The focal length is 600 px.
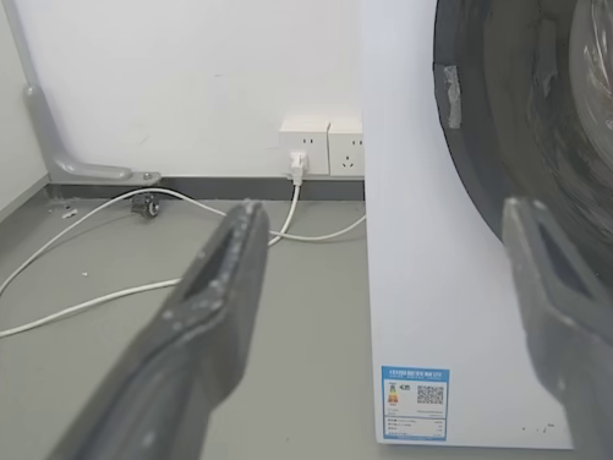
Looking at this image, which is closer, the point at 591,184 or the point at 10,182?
the point at 591,184

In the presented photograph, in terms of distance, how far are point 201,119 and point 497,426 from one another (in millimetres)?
812

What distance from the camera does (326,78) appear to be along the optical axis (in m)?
1.091

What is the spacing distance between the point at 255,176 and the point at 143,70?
0.953 feet

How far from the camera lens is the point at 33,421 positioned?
2.732 ft

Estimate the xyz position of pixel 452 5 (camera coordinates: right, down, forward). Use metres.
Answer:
(0.096, -0.149, 0.377)

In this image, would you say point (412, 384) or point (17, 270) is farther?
point (17, 270)

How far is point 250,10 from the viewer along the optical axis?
1.046 meters

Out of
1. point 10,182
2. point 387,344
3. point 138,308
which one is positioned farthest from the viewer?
point 10,182

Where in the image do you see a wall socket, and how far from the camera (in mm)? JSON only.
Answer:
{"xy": [323, 147], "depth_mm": 1161}

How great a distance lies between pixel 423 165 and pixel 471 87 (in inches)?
3.41

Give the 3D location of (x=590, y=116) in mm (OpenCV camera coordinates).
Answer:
(216, -86, 427)

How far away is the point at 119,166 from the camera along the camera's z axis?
128.5 centimetres

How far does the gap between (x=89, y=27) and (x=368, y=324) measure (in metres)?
0.736

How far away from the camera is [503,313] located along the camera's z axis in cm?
54.1

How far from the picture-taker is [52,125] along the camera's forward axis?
4.085ft

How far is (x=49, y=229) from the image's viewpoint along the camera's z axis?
49.44 inches

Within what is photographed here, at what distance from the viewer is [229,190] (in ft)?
4.182
